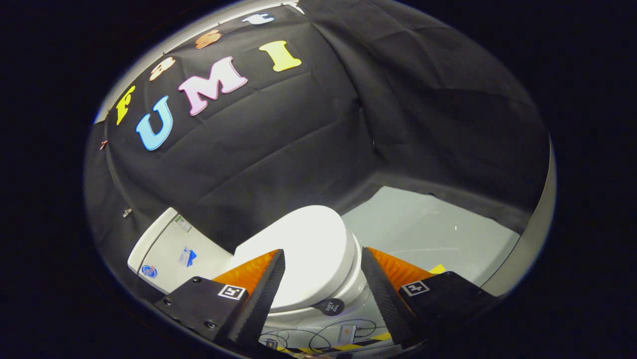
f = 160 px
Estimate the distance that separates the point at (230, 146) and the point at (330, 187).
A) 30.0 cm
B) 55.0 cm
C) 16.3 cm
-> B)
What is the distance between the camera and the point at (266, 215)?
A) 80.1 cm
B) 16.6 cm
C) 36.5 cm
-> A)
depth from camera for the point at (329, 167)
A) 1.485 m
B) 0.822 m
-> B)
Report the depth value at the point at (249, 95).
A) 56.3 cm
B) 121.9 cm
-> A)
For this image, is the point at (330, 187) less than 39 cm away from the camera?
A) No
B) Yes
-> A)
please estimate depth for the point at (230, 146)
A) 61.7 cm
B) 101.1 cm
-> A)
